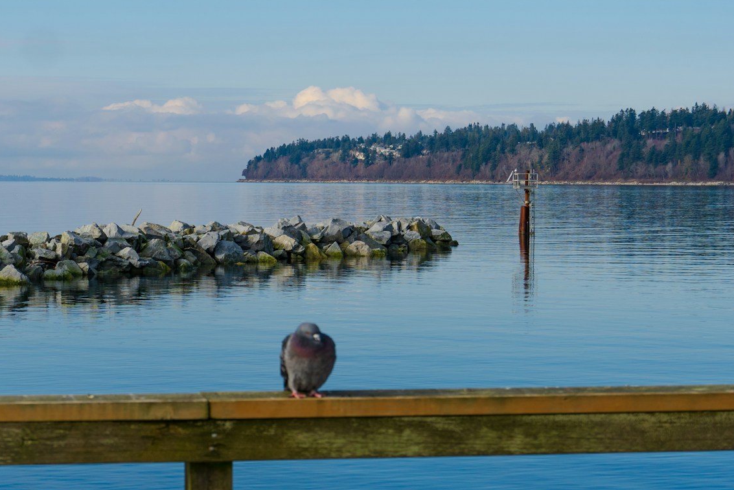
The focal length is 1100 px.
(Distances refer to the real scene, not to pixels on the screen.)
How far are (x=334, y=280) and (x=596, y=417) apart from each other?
3378 centimetres

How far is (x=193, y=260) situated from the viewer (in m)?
42.6

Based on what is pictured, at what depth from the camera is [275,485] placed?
1268 cm

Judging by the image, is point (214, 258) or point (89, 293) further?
point (214, 258)

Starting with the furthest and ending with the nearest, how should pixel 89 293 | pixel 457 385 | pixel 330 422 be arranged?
pixel 89 293 → pixel 457 385 → pixel 330 422

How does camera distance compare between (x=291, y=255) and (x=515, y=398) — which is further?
(x=291, y=255)

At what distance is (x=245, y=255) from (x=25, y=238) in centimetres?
944

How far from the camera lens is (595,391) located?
431cm

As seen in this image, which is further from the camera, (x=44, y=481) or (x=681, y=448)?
(x=44, y=481)

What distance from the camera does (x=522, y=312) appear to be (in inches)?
1167

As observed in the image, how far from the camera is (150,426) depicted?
3.98m

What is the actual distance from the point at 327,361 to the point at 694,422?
141 cm

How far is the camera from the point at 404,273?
4088 cm

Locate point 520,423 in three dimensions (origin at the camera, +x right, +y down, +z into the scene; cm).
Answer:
(57, 67, 422)

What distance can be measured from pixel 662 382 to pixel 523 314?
9.88 metres

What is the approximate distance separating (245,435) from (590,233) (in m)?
66.7

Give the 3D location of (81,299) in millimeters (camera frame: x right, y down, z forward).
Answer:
(-8191, 1564, 31186)

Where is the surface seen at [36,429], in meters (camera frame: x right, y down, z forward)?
(-1.19, 0.67, 3.94)

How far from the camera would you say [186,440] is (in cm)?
399

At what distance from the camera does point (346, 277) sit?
129 feet

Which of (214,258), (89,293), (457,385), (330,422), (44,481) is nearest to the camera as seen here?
(330,422)

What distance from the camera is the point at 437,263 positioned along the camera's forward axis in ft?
152

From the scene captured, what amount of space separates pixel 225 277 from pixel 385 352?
1769 centimetres
